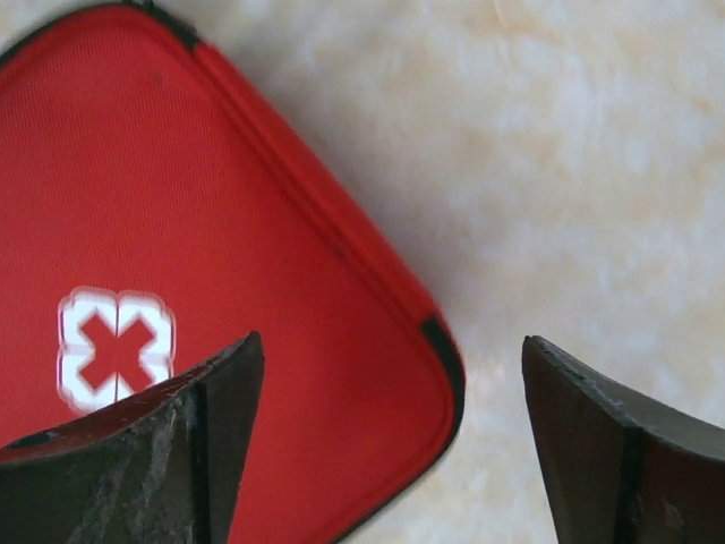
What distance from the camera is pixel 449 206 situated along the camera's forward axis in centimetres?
30.0

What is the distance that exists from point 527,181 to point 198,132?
0.188 metres

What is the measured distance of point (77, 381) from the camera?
22.8cm

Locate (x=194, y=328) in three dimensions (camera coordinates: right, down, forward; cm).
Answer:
(-7.3, 2.5, 22.2)

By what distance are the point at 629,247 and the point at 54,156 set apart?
309mm

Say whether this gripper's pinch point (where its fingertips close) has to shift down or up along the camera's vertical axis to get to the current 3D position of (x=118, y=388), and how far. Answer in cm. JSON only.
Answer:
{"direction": "down", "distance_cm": 3.0}

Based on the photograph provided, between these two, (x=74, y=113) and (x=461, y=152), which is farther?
(x=461, y=152)

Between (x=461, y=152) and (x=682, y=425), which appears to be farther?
(x=461, y=152)

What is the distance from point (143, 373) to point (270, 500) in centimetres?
7.9

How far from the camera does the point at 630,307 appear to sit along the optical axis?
0.291 metres

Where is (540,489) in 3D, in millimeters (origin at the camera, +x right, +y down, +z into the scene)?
(114, 139, 302)

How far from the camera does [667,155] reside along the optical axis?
11.21 inches

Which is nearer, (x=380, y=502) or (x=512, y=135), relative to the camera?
(x=380, y=502)

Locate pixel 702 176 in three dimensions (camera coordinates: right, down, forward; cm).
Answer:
(21.0, -5.9, 28.3)

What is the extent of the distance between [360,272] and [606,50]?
0.704 feet

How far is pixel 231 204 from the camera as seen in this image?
219 millimetres

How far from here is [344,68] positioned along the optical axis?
303 mm

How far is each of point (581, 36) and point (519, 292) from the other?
16.1cm

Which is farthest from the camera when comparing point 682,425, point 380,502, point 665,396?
point 665,396

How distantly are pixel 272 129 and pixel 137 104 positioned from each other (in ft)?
0.199

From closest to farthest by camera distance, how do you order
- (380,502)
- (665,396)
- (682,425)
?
(682,425) → (380,502) → (665,396)

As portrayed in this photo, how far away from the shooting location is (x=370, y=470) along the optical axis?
21.5 cm

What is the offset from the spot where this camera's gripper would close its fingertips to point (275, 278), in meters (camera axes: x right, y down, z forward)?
(-0.047, -0.019, 0.069)

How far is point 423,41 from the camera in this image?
0.975ft

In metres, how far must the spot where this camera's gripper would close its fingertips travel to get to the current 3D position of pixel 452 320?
0.162

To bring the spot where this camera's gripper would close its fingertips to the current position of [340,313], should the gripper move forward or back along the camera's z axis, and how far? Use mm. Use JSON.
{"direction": "forward", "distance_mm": 67}

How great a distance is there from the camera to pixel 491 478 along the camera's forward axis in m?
0.305
